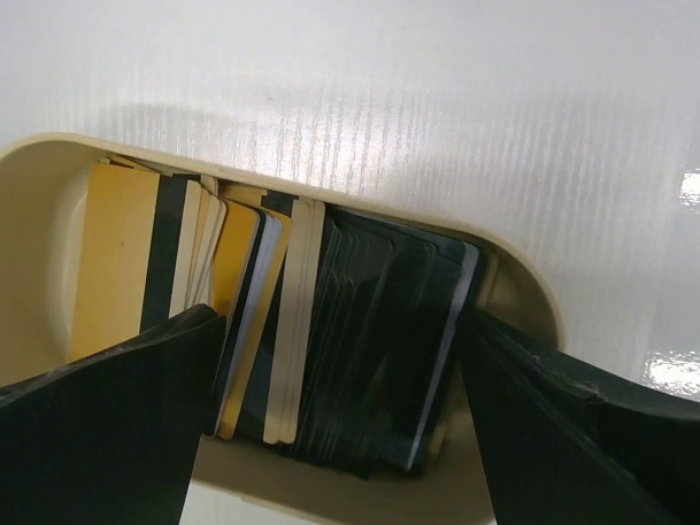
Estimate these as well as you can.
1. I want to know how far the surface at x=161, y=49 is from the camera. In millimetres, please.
165 mm
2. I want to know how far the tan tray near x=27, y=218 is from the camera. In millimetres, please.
155 mm
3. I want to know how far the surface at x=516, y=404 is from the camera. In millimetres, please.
99 mm
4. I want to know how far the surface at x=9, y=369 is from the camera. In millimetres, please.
155 mm
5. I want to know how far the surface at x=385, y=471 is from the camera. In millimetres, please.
151 mm
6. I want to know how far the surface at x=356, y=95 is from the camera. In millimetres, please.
162 mm
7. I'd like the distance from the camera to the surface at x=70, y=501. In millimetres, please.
70 mm
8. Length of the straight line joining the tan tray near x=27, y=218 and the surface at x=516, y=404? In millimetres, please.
165 mm
